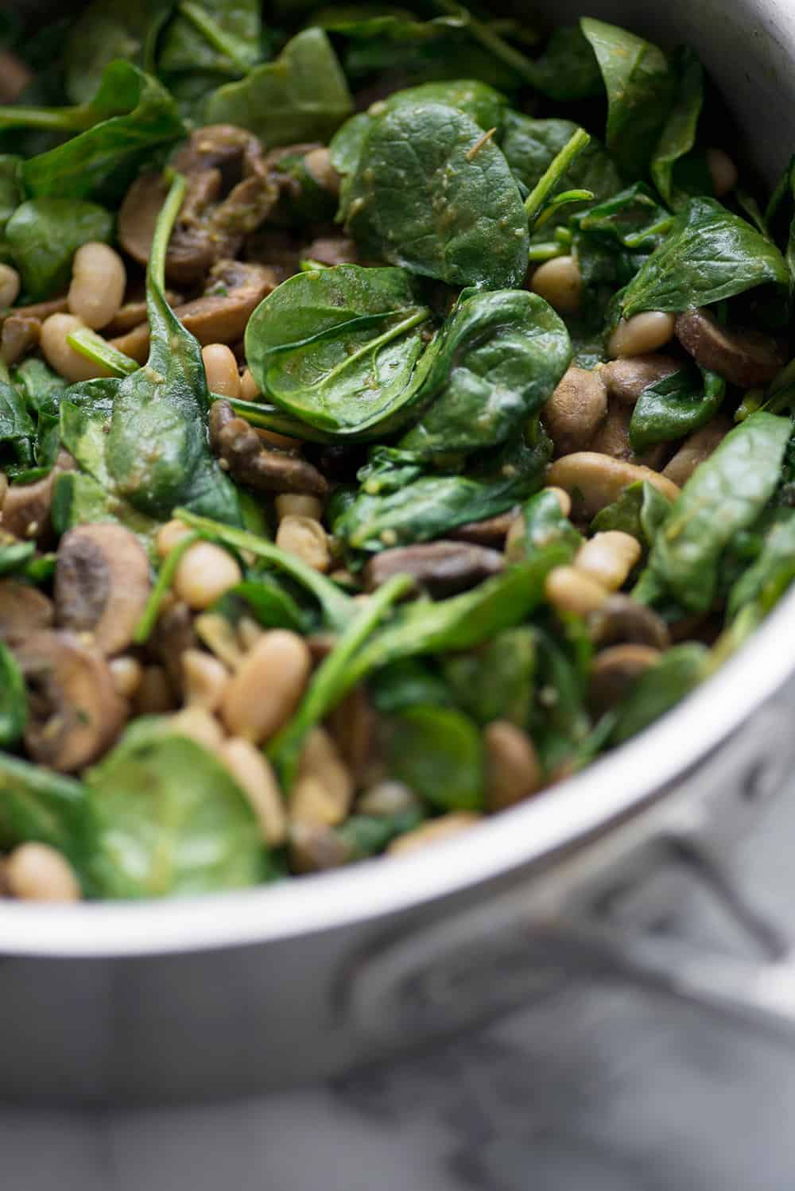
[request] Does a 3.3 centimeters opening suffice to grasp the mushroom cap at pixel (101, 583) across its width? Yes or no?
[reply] yes
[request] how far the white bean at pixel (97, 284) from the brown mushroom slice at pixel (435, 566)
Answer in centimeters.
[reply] Best guess: 10.2 centimeters.
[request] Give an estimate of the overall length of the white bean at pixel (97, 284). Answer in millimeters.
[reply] Estimated 18 millimeters.
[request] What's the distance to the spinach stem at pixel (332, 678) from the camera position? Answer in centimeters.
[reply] 28.7 centimeters or so.
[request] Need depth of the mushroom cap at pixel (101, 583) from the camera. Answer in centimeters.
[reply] Depth: 30.8 centimeters.
